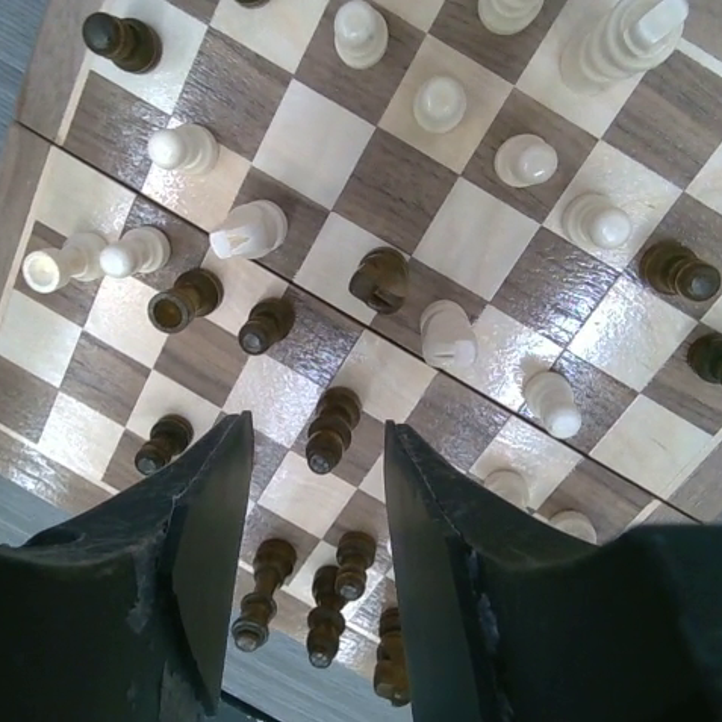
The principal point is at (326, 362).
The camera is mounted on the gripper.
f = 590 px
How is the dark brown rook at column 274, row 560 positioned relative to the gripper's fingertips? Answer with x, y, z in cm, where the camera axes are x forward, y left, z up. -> (8.6, 1.8, -6.1)
